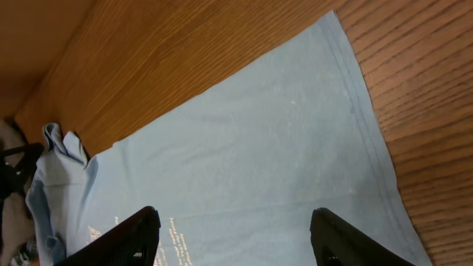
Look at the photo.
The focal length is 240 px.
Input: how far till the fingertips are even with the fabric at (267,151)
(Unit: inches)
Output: 5.7 inches.
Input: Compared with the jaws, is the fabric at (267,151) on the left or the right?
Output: Right.
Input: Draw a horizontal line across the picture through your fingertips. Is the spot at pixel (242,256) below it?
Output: Yes.
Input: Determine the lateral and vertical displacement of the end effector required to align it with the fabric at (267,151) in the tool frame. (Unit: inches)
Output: 1.3 inches to the right, 2.0 inches down.
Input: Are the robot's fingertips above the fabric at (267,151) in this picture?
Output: No.
